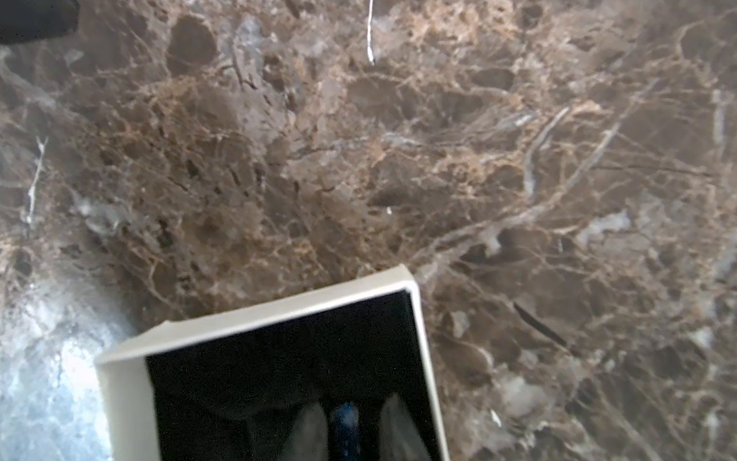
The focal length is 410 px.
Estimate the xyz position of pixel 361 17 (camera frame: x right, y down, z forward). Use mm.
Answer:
(-2, -59, 117)

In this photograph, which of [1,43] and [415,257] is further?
[415,257]

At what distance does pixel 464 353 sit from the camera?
0.398 feet

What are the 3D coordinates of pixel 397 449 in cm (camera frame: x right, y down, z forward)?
(0.5, 3.8, 8.2)

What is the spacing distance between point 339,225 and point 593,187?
0.073 m

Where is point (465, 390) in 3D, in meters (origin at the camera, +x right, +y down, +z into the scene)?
(0.027, 0.041, 0.122)

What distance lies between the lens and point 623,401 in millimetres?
121

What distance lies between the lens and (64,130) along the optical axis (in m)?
0.121

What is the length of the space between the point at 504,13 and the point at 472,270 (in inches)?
2.76

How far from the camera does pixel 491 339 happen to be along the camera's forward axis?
0.121m

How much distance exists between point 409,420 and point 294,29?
0.102m

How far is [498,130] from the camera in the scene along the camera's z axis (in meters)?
0.118

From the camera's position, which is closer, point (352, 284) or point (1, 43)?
point (1, 43)

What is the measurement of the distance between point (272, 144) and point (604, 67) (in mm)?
98

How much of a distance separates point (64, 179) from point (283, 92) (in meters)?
0.072

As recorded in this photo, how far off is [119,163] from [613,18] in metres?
0.151

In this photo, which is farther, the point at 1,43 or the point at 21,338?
the point at 21,338

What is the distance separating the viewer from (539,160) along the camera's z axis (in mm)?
118

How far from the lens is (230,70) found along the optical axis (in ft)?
0.390

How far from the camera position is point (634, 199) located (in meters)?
0.118

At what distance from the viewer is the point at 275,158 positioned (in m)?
0.120
